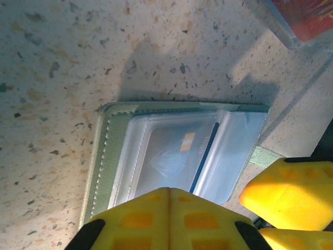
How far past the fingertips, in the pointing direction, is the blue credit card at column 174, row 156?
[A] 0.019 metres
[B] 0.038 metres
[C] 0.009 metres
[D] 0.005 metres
A
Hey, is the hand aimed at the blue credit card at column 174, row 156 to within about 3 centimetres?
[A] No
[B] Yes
B
